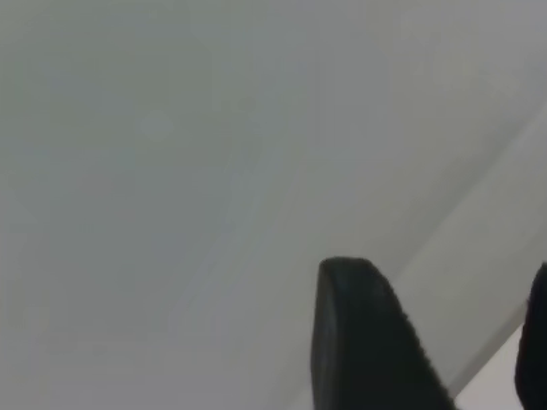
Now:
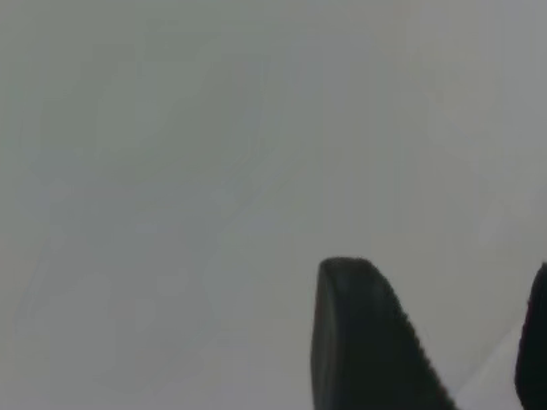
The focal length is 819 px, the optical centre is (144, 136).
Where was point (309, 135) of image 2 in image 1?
[213, 13]
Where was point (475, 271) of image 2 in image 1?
[396, 161]
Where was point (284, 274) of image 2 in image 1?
[190, 170]
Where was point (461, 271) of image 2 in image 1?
[382, 162]
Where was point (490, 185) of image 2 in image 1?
[412, 68]
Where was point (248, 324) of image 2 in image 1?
[152, 226]
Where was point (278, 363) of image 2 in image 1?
[186, 267]
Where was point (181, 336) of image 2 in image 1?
[77, 242]
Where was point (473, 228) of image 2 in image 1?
[395, 115]
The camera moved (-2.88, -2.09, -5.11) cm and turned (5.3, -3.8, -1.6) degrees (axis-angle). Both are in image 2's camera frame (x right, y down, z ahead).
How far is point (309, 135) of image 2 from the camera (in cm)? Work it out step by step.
Same point in image 1: (213, 13)
Lens distortion: small
Corrected for the turn = (213, 13) rotated by (-5.3, 3.8, 1.6) degrees = (270, 92)
Shift in y = 92 − 135 = -43 px
Pixels from centre = 92 − 136 = -44 px
Depth = (focal length × move down − pixels from centre × move ahead) ÷ shift = (819 × (-2.09) − (-44) × (-5.11)) ÷ (-43) = (-1711.71 − 224.84) ÷ (-43) = -1936.55 ÷ (-43) = 45.0 cm
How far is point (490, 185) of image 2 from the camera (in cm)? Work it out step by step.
Same point in image 1: (412, 68)
Lens distortion: small
Corrected for the turn = (412, 68) rotated by (-5.3, 3.8, 1.6) degrees = (473, 152)
Shift in y = 152 − 185 = -33 px
Pixels from centre = 152 − 136 = 16 px
Depth = (focal length × move down − pixels from centre × move ahead) ÷ shift = (819 × (-2.09) − 16 × (-5.11)) ÷ (-33) = (-1711.71 − (-81.76)) ÷ (-33) = -1629.95 ÷ (-33) = 49.4 cm
